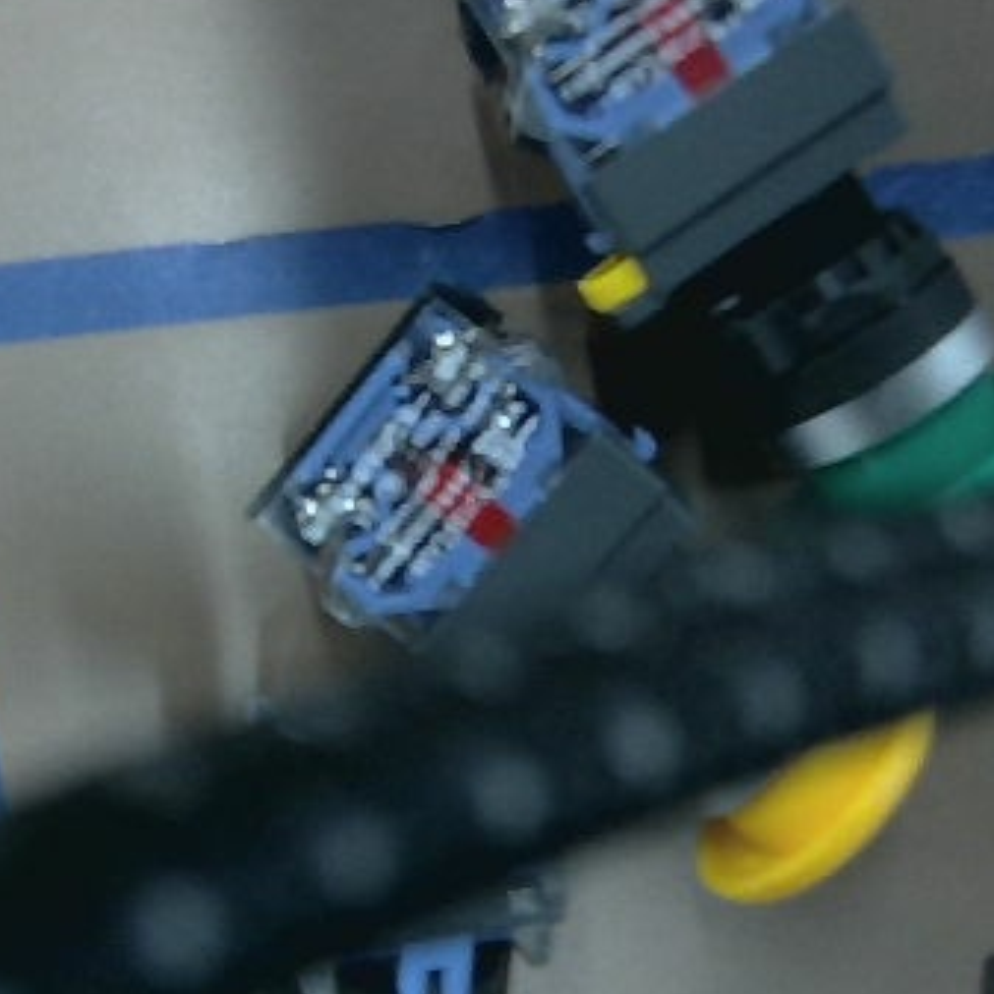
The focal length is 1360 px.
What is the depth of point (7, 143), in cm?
16.4
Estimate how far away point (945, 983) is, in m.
0.195
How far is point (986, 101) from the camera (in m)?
0.167
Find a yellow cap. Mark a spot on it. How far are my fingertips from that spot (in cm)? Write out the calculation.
Where the fingertips would meet: pixel (549, 993), depth: about 16.0 cm
Yellow cap: pixel (827, 806), depth: about 15.0 cm
Forward = object depth - fingertip depth = 15.0 - 16.0 = -1.0 cm
Right of the fingertips: about 3.0 cm
Down from the fingertips: about -2.4 cm
Straight-line distance = sqrt(forward^2 + right^2 + down^2) = sqrt((-1.0)^2 + 3.0^2 + (-2.4)^2) = 4.0 cm
